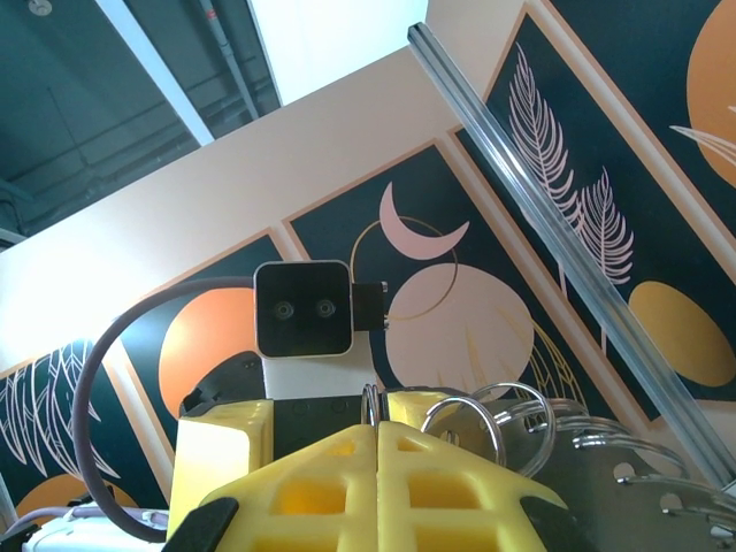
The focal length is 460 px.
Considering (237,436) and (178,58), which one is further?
(178,58)

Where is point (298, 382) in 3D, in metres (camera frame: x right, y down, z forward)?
(-0.030, 0.044, 0.196)

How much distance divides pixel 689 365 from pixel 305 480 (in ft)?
2.640

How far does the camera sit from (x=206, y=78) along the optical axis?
110.41 inches

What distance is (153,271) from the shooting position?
31.02 inches

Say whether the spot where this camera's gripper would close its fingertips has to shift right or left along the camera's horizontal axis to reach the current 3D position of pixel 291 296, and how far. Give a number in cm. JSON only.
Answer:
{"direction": "left", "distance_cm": 3.5}

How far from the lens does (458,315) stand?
0.787 m

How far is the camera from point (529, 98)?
0.705m

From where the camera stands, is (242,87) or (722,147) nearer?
(722,147)

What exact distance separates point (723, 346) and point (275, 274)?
2.195 feet

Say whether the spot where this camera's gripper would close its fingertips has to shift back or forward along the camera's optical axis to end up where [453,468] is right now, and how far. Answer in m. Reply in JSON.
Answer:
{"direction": "back", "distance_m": 0.022}

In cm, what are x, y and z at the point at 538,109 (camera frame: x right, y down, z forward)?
(26.5, -26.5, 70.0)

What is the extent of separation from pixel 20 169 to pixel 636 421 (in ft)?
11.551

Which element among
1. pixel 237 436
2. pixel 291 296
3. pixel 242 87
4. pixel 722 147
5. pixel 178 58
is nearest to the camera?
pixel 237 436

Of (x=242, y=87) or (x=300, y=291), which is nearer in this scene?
(x=300, y=291)

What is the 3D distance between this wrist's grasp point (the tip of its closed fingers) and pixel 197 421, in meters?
0.057

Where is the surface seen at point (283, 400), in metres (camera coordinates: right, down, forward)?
(-0.034, 0.049, 0.186)

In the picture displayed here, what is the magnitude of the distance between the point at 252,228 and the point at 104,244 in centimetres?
26.2

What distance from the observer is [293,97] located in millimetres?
2536

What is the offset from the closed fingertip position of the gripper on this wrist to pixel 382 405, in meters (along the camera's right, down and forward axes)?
(0.004, 0.015, 0.086)

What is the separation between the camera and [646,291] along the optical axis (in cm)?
69.0

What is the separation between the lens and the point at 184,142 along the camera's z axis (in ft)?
9.714

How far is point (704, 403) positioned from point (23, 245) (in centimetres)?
116.7

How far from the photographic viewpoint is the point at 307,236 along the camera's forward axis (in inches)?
31.79

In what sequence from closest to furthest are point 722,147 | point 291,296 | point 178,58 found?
point 291,296 < point 722,147 < point 178,58

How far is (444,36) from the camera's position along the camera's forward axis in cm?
83.0

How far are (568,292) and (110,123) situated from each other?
3150mm
